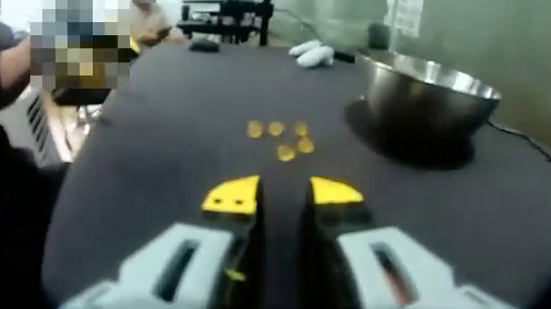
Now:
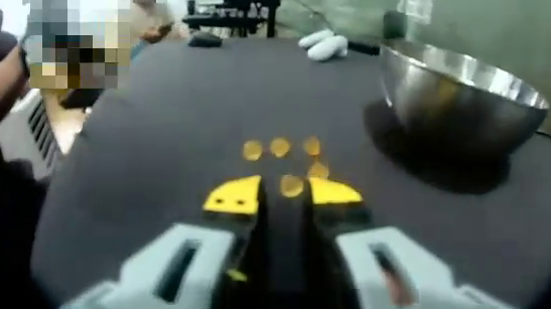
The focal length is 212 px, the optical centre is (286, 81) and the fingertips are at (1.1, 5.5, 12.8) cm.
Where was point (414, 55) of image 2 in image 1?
[389, 62]
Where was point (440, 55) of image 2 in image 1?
[408, 62]
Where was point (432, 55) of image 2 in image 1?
[401, 62]
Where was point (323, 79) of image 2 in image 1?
[311, 83]
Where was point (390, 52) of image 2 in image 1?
[363, 59]
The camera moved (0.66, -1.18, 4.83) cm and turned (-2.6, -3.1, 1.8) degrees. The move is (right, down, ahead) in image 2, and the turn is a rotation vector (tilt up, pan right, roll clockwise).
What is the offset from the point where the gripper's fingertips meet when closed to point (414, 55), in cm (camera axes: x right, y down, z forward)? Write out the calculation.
Match in image 1: (389, 62)
Lens distortion: too large to triangulate
Estimated depth ≈ 23.4 cm
Right of the camera ≈ 16.4 cm
Down from the camera ≈ -3.2 cm
Offset = (right, down, depth) - fingertips = (16.4, -3.2, 23.4) - (1.1, 5.5, 12.8) = (15.3, -8.7, 10.6) cm
Is that point where the fingertips would close? no
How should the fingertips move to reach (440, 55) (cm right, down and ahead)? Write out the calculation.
Match in image 1: (408, 62)
Lens distortion: too large to triangulate
Estimated depth ≈ 23.2 cm
Right of the camera ≈ 21.2 cm
Down from the camera ≈ -3.5 cm
Offset = (right, down, depth) - fingertips = (21.2, -3.5, 23.2) - (1.1, 5.5, 12.8) = (20.1, -9.0, 10.4) cm
Is that point where the fingertips would close? no
